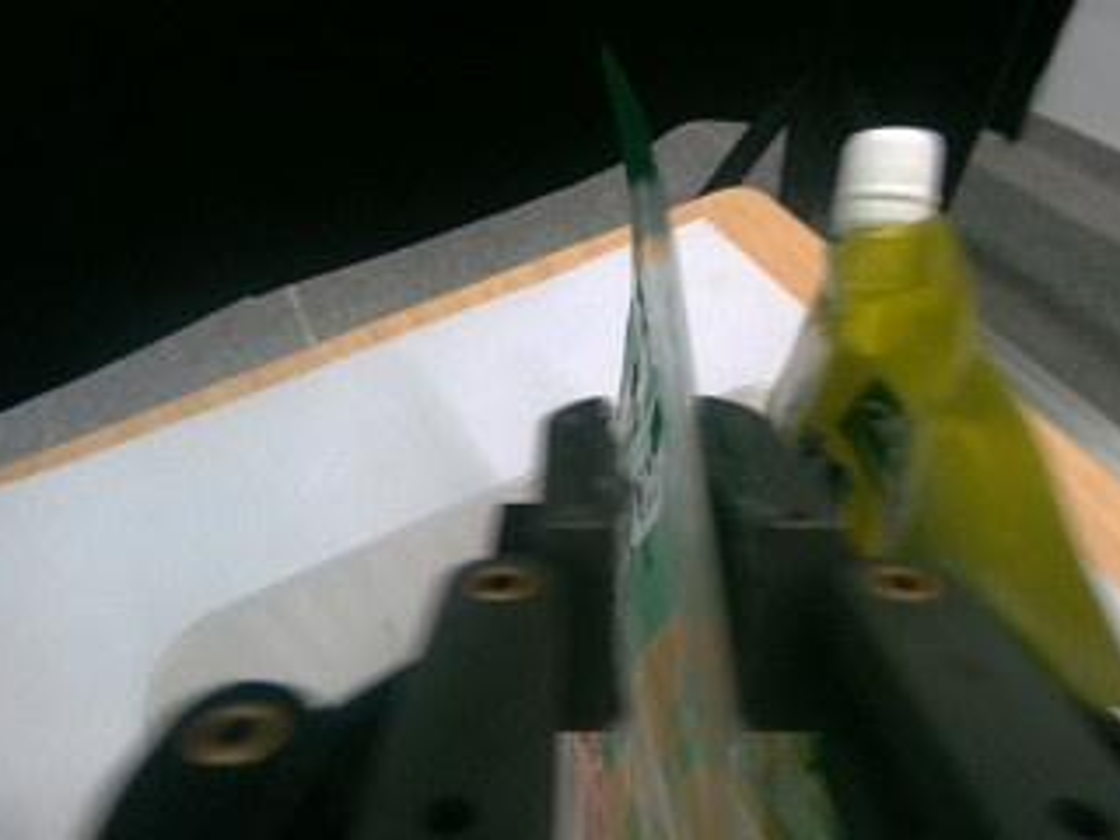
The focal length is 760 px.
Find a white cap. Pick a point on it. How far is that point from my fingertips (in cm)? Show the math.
Where the fingertips would meet: pixel (646, 477), depth ≈ 11.2 cm
White cap: pixel (890, 187), depth ≈ 16.3 cm
Ahead = object depth − fingertip depth = 16.3 − 11.2 = 5.1 cm
Right of the fingertips ≈ 5.7 cm
Down from the fingertips ≈ -5.9 cm
Total distance = √(ahead² + right² + down²) = √(5.1² + 5.7² + (-5.9)²) = 9.7 cm
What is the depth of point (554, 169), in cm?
130.1
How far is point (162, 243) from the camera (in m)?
1.049
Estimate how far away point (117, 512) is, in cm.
37.5
